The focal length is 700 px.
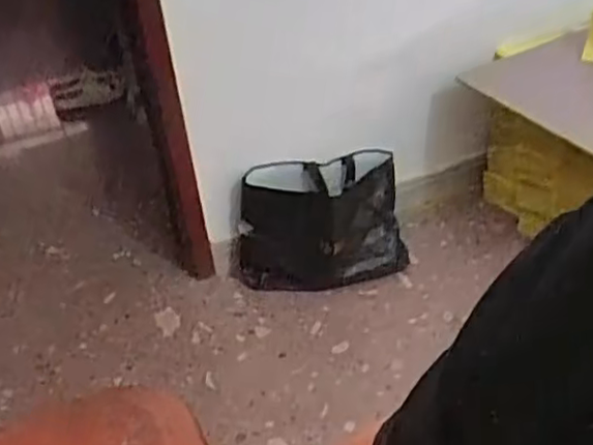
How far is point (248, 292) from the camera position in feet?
5.27

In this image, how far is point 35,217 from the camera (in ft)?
5.90

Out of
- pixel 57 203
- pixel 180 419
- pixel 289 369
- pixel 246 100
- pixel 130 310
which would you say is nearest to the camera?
pixel 180 419

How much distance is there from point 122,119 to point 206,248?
1.193 ft

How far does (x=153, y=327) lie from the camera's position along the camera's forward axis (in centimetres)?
149.8

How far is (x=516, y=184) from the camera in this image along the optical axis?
1.74 meters

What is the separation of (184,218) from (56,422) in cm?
109.0

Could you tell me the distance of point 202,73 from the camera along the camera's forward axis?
1194mm

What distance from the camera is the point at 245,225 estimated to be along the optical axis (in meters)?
1.57

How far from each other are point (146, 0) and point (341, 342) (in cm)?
77.5

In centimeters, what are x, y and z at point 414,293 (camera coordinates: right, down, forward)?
(27.3, 16.4, 159.9)

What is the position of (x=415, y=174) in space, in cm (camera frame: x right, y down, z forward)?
(30.1, -12.2, 175.1)

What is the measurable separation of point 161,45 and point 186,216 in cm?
42.4

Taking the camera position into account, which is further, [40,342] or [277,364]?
[40,342]

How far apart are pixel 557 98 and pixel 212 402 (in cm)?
91.7

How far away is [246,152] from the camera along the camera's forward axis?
147.7 cm

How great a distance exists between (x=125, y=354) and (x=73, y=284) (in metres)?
0.23

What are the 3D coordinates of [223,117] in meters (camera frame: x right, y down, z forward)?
(-0.141, -0.201, 1.339)

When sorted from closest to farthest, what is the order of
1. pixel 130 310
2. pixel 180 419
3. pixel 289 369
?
pixel 180 419 < pixel 289 369 < pixel 130 310

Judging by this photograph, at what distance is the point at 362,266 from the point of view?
156.2cm

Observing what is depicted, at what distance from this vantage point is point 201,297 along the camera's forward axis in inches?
62.77

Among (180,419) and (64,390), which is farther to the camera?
(64,390)

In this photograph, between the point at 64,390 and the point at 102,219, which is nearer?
the point at 64,390
